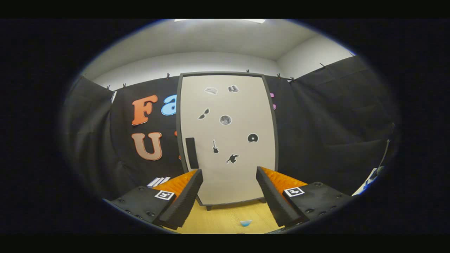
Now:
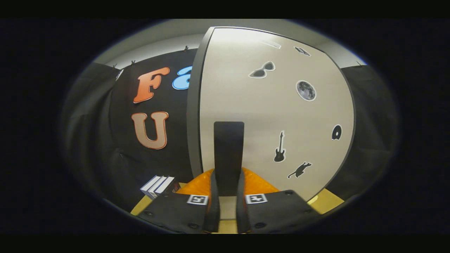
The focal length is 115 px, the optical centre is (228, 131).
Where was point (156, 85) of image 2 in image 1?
[149, 111]
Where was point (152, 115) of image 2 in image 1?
[149, 135]
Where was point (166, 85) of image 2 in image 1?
[156, 112]
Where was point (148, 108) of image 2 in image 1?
[144, 129]
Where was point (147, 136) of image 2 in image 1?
[146, 150]
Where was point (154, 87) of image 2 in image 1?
[148, 112]
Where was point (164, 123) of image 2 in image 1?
[159, 140]
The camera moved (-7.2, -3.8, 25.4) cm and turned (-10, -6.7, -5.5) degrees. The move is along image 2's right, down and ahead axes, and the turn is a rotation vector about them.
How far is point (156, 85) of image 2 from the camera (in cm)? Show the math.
Same point in image 1: (149, 111)
Lens distortion: too large to triangulate
Estimated depth ~ 57.5 cm
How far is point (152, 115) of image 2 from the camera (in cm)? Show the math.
Same point in image 1: (149, 135)
Lens distortion: too large to triangulate
Estimated depth ~ 58.8 cm
